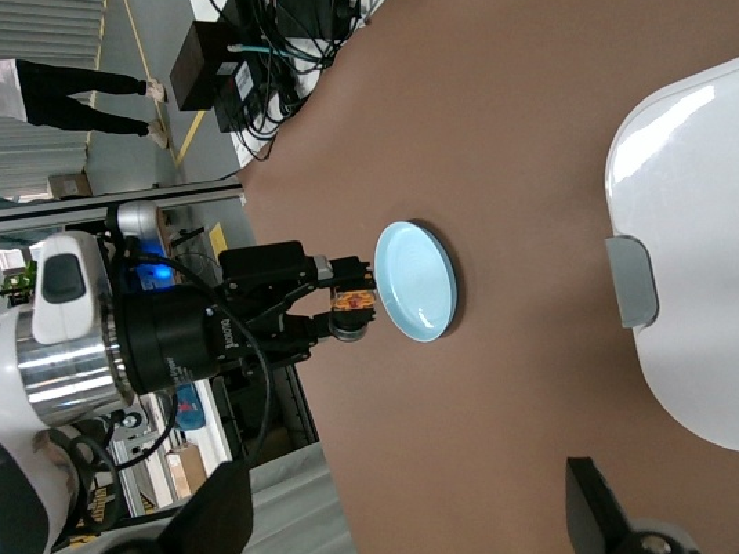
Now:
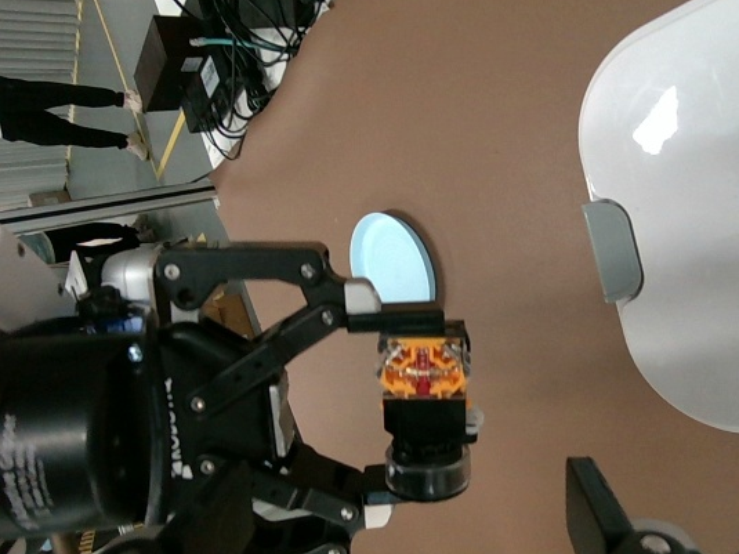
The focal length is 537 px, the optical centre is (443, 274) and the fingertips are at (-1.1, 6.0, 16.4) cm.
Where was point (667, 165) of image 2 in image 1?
[685, 209]
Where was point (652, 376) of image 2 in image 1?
[662, 395]
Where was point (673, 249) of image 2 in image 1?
[685, 283]
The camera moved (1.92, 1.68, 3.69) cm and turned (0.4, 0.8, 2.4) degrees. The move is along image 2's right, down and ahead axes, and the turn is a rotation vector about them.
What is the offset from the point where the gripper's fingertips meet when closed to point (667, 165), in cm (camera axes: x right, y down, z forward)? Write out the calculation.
Match in image 1: (685, 209)
Lens distortion: small
Without the rotation = (685, 209) rotated by (-0.4, -0.8, -2.4) degrees = (673, 203)
Disparity in y = 203 - 165 = 38 px
Pixels from centre = 203 - 274 = -71 px
Depth = (focal length × move down - pixels from centre × move ahead) / disparity = (537 × 1.68 - (-71) × 3.69) / 38 = (902.16 - (-261.99)) / 38 = 1164.15 / 38 = 30.6 cm
Right of the camera = (x - centre x) × depth / focal length = (667 - 443) × 30.6 / 537 = 12.8 cm
Down from the camera = (y - centre y) × depth / focal length = (165 - 274) × 30.6 / 537 = -6.2 cm
Offset = (right, down, depth) - fingertips = (12.8, -6.2, 30.6) - (-1.1, 6.0, 16.4) = (13.9, -12.2, 14.2) cm
Between the fingers? no
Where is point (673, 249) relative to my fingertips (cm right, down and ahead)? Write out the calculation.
Match in image 1: (685, 283)
Lens distortion: small
Without the rotation = (685, 283) rotated by (-0.4, -0.8, -2.4) degrees = (676, 277)
Disparity in y = 277 - 249 = 28 px
Pixels from centre = 277 - 274 = 3 px
Depth = (focal length × move down - pixels from centre × move ahead) / disparity = (537 × 1.68 - 3 × 3.69) / 28 = (902.16 - 11.07) / 28 = 891.09 / 28 = 31.8 cm
Right of the camera = (x - centre x) × depth / focal length = (673 - 443) × 31.8 / 537 = 13.6 cm
Down from the camera = (y - centre y) × depth / focal length = (249 - 274) × 31.8 / 537 = -1.5 cm
Offset = (right, down, depth) - fingertips = (13.6, -1.5, 31.8) - (-1.1, 6.0, 16.4) = (14.7, -7.5, 15.4) cm
Between the fingers? no
